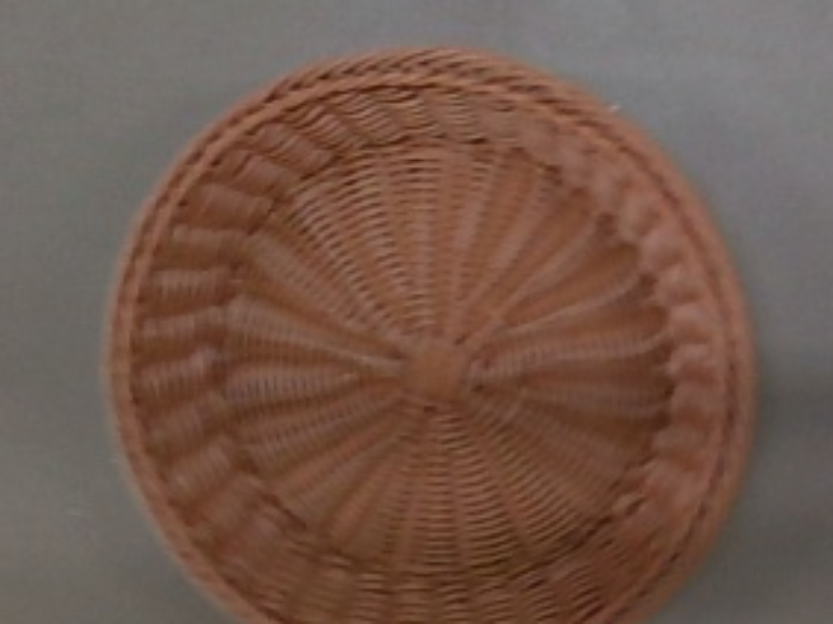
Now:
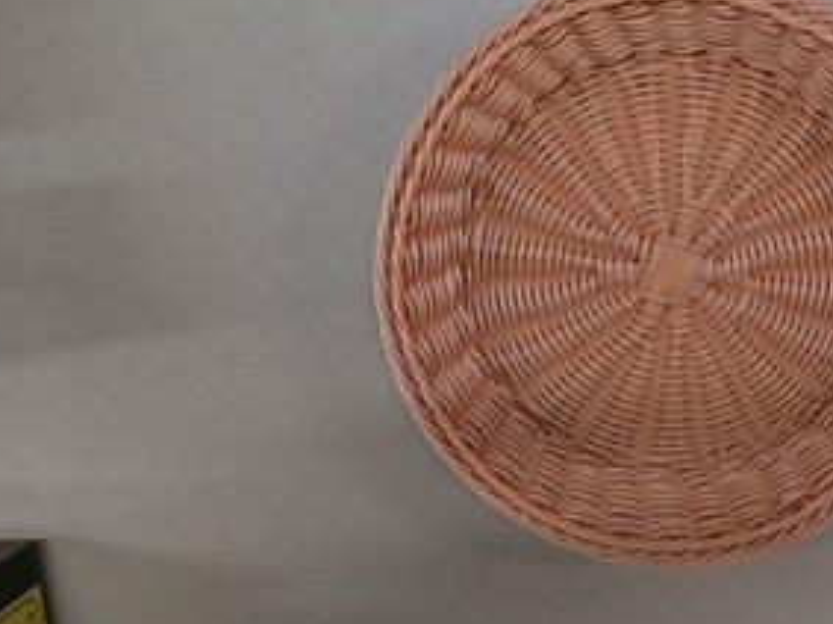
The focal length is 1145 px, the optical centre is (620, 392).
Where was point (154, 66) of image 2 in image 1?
out of view
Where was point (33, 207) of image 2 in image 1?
out of view
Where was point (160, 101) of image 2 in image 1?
out of view
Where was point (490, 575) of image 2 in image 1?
out of view
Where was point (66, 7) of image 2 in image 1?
out of view
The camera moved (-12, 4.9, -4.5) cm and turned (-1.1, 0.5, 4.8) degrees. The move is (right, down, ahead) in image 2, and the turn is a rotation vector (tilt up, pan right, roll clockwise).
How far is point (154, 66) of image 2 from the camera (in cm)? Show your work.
Match in image 1: out of view, so can't triangulate
Depth ≈ 59.0 cm
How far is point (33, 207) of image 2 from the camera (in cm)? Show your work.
Match in image 1: out of view, so can't triangulate
Depth ≈ 60.6 cm
